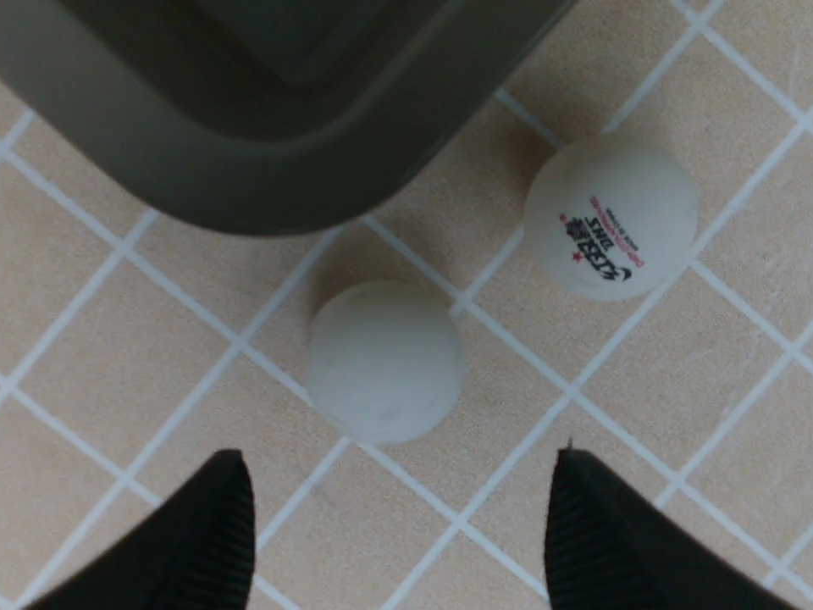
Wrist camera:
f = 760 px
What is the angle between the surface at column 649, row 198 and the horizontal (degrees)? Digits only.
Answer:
15
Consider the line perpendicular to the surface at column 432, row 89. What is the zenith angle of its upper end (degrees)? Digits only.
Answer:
5
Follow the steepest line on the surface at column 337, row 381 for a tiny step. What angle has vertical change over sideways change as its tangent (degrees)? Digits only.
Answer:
26
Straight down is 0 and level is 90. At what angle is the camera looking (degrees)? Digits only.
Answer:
6
